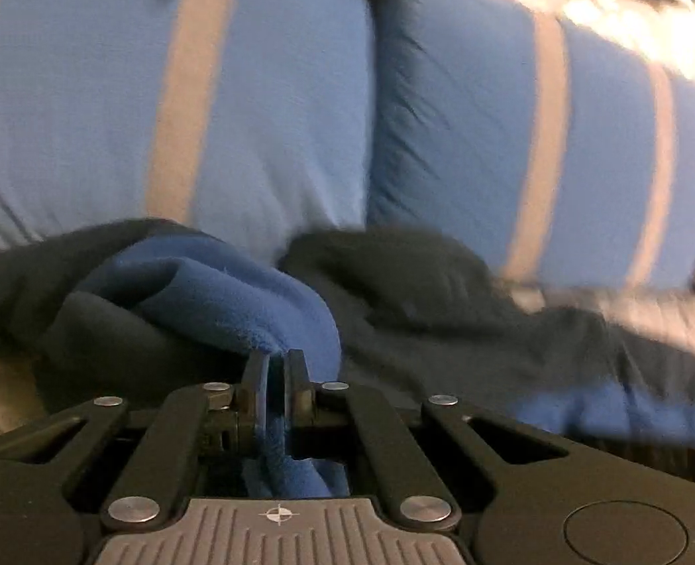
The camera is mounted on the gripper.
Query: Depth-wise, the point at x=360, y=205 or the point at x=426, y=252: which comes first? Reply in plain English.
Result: The point at x=426, y=252 is nearer.
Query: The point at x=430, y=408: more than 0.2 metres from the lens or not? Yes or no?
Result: No
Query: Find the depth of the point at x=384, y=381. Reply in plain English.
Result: Close to 0.379 metres.
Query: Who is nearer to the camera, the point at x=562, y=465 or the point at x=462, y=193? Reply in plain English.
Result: The point at x=562, y=465 is nearer.
